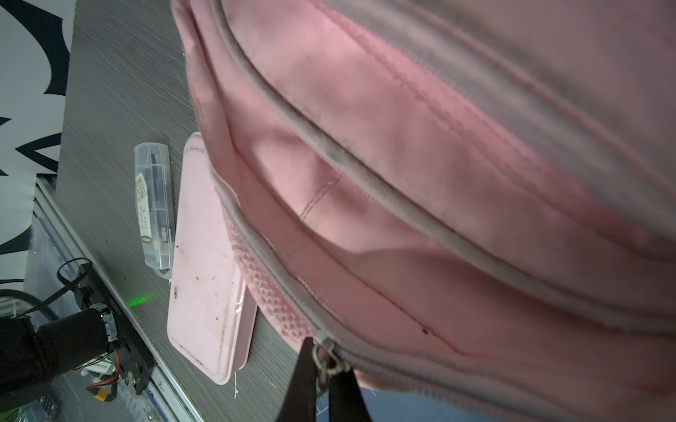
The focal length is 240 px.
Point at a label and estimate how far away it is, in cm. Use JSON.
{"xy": [142, 188], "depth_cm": 25.6}
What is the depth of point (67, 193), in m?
0.392
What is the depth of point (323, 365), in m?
0.074
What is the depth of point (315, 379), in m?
0.069
